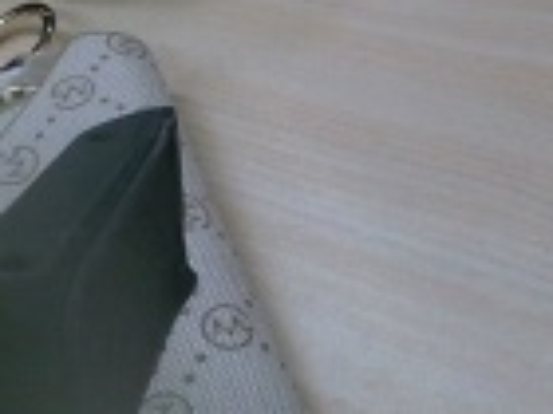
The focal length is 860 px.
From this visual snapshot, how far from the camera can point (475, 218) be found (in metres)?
0.163

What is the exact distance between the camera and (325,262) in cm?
16.9

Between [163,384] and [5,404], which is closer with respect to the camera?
[5,404]

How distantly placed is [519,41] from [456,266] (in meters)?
0.055

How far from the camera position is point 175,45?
0.209 meters

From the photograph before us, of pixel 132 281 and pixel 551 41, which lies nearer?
pixel 132 281

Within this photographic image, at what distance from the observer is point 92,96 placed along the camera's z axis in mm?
173

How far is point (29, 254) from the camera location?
73 millimetres

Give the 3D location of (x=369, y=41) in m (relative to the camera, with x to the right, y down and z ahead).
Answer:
(0.021, -0.038, 0.193)

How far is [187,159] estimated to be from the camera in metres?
0.179

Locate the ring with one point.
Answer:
[9,49]

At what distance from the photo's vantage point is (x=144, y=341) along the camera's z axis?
0.090 m

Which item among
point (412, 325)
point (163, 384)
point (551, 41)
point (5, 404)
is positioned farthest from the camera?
point (551, 41)

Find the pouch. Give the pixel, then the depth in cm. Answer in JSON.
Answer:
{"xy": [199, 329], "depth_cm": 14.1}

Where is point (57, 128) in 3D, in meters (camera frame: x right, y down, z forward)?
(-0.041, -0.016, 0.170)

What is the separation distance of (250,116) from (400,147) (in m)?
0.036

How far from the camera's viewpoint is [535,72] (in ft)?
0.576
